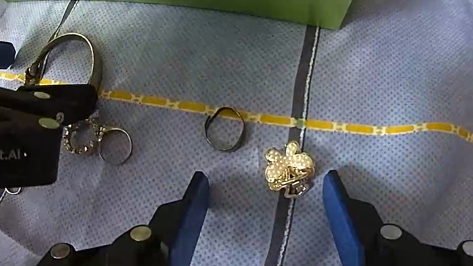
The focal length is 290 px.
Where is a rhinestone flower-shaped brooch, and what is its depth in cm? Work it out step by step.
Location: (287, 165)
Edges: (264, 178), (314, 161)
Apparent size = √((314 - 264)² + (178 - 161)²) = 53 px
Actual size ≈ 2.3 cm
Distance = focal length · actual size / apparent size = 290 · 2.3 / 53 = 12.6 cm
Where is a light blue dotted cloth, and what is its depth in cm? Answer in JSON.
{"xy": [410, 63], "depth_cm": 14.6}
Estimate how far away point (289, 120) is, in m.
0.137
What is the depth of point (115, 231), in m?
0.114
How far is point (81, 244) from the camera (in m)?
0.110
